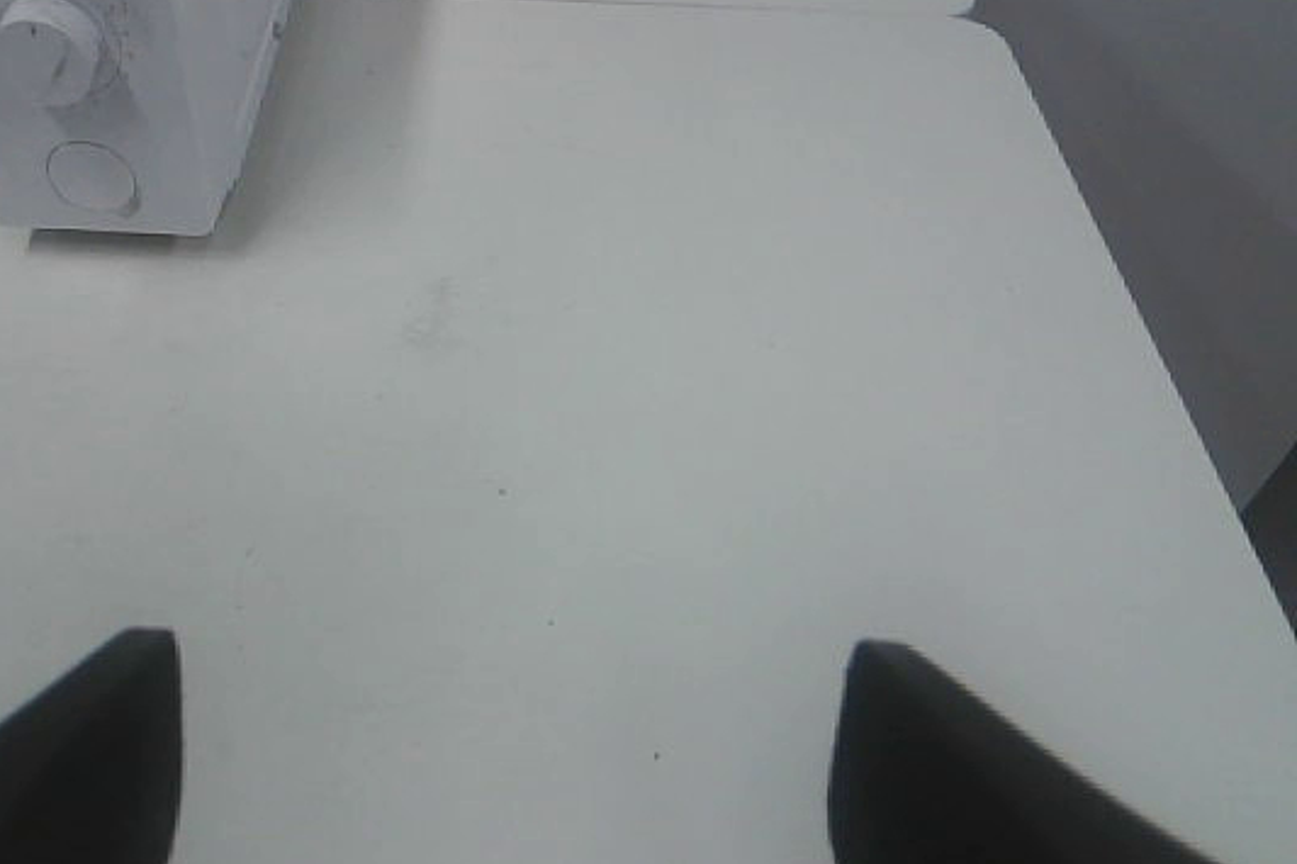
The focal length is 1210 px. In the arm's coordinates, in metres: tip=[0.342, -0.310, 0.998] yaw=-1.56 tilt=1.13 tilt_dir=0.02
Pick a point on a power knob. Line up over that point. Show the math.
Power knob: at (49, 49)
Where the gripper would land: below the image
Error right in the image ~ -0.161 m
Error up in the image ~ 0.331 m
Image right, in the arm's axes = (cos(yaw), sin(yaw)) = (cos(-1.56), sin(-1.56)) = (0.011, -1.000)
Image up, in the arm's axes = (-sin(yaw), cos(yaw)) = (1.000, 0.011)
Move = error right * image right + error up * image up = -0.161 * (0.011, -1.000) + 0.331 * (1.000, 0.011) = (0.329, 0.165) m
Target = tip + move = (0.342, -0.310) + (0.329, 0.165) = (0.671, -0.145) m
Distance to move = sqrt(0.329**2 + 0.165**2) = 0.368 m
Already lined up (within 0.02 m)? 0.368 >= 0.02, so no
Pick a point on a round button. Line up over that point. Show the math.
Round button: at (93, 181)
Where the gripper would land: below the image
Error right in the image ~ -0.165 m
Error up in the image ~ 0.347 m
Image right, in the arm's axes = (cos(yaw), sin(yaw)) = (cos(-1.56), sin(-1.56)) = (0.011, -1.000)
Image up, in the arm's axes = (-sin(yaw), cos(yaw)) = (1.000, 0.011)
Move = error right * image right + error up * image up = -0.165 * (0.011, -1.000) + 0.347 * (1.000, 0.011) = (0.345, 0.169) m
Target = tip + move = (0.342, -0.310) + (0.345, 0.169) = (0.687, -0.141) m
Distance to move = sqrt(0.345**2 + 0.169**2) = 0.384 m
Already lined up (within 0.02 m)? 0.384 >= 0.02, so no
